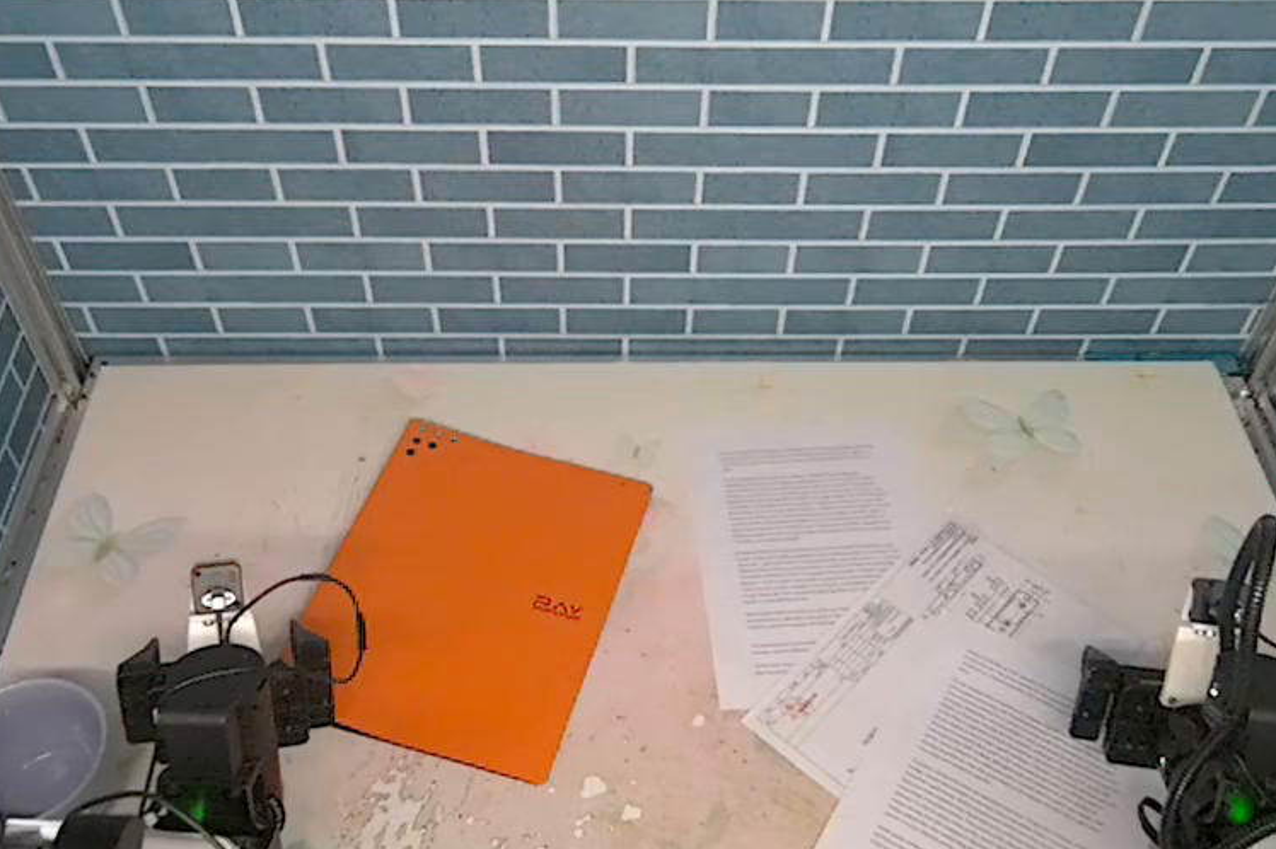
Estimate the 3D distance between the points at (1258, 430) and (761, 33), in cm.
63.9
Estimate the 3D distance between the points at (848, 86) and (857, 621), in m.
0.45
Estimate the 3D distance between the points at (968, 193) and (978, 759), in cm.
50.1
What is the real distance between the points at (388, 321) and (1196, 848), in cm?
85.3
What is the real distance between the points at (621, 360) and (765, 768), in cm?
48.2
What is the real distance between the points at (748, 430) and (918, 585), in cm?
23.3
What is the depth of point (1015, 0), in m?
0.99
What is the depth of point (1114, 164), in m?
1.11
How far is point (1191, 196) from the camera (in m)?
1.13
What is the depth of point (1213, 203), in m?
1.14
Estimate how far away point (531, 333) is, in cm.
125.9
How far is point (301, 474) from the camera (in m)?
1.16
